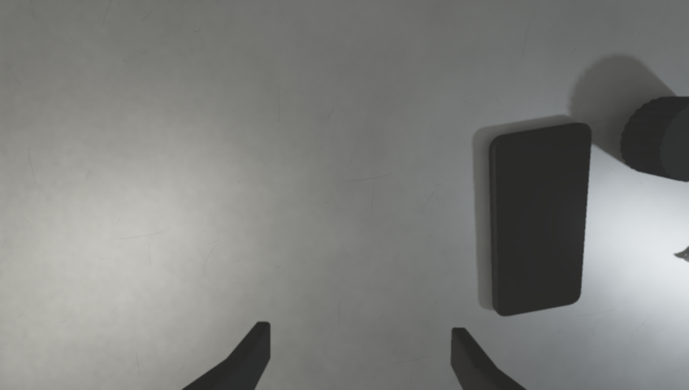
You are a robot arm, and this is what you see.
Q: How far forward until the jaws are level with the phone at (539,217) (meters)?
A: 0.108 m forward.
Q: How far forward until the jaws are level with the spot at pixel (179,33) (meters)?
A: 0.057 m forward.
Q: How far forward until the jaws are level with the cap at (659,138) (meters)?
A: 0.082 m forward.
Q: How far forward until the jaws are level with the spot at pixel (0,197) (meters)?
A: 0.064 m forward.
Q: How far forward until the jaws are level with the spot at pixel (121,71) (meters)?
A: 0.057 m forward.
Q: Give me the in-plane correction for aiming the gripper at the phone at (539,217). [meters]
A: 0.134 m to the right and 0.044 m up.
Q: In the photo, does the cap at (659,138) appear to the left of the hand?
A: no
